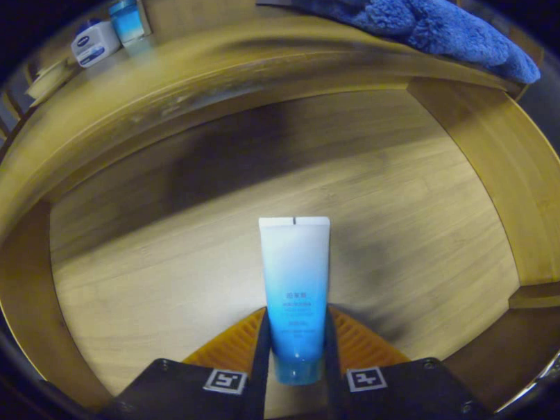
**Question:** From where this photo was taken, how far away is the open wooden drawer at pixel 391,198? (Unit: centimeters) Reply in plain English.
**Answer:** The distance from the camera to the open wooden drawer at pixel 391,198 is 18.1 cm.

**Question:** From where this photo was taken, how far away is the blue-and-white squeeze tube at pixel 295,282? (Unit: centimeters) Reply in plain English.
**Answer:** The distance from the camera to the blue-and-white squeeze tube at pixel 295,282 is 12.2 cm.

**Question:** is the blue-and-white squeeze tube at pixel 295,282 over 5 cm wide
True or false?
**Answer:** False

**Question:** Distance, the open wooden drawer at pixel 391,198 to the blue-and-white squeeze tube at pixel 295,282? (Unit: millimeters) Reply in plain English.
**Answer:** The Euclidean distance from the open wooden drawer at pixel 391,198 to the blue-and-white squeeze tube at pixel 295,282 measures 118 mm.

